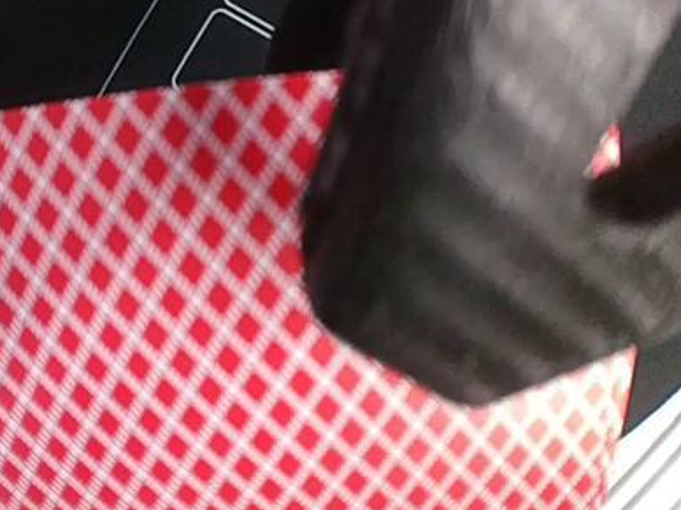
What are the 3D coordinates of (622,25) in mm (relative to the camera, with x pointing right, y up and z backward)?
(13, 10, -24)

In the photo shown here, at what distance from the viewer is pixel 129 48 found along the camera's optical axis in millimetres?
193

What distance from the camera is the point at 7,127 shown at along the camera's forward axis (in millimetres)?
40

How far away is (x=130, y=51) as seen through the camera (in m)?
0.19

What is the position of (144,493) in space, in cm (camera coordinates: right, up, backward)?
(-1.8, -2.2, -5.0)

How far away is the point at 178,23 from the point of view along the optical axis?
19.3 centimetres

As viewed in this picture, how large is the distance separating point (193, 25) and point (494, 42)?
0.19 metres

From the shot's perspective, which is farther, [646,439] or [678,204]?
[646,439]

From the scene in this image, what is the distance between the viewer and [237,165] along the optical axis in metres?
0.04

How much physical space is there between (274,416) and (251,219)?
1.7 cm

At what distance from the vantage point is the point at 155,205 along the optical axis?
4.4cm

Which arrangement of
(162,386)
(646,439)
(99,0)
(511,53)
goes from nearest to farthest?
(511,53) < (162,386) < (99,0) < (646,439)

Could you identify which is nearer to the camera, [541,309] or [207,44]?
[541,309]

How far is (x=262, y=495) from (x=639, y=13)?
0.155 feet

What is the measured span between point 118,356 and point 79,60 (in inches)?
7.12

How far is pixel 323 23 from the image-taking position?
0.07 meters

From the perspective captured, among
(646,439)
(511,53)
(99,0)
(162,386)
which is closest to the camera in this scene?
(511,53)

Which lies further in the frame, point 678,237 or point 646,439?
point 646,439

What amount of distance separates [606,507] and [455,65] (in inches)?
11.37

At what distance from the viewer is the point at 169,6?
19.2 centimetres

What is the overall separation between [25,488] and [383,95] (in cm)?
5.0

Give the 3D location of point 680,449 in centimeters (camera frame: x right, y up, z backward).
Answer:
(16.7, -9.8, -25.0)

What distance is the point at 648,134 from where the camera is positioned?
21.9 centimetres
